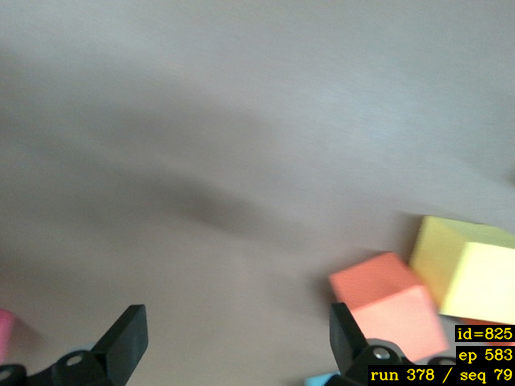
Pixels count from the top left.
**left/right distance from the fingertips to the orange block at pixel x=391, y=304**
right: 11.1cm

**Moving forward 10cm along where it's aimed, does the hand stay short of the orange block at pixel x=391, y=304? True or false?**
false

